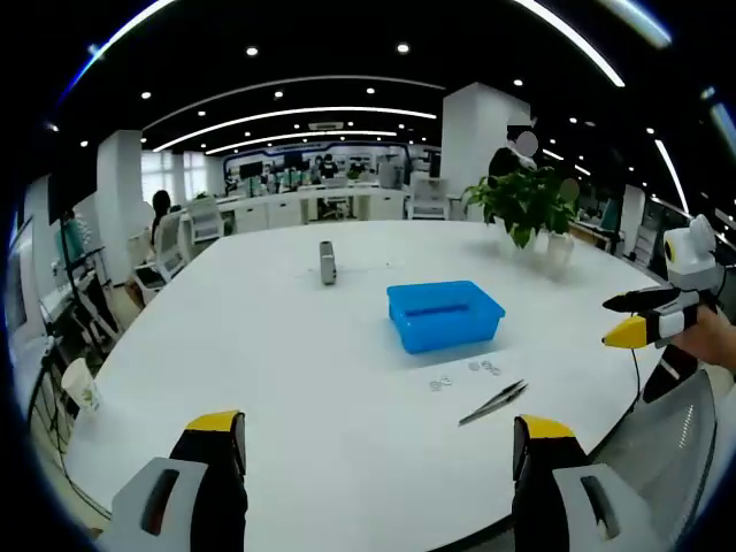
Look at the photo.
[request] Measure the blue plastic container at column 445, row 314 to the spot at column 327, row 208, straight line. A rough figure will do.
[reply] 4.9 m
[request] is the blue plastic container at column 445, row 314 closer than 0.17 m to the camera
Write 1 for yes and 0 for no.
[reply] 0
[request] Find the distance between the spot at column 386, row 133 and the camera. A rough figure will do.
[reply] 4.6 m
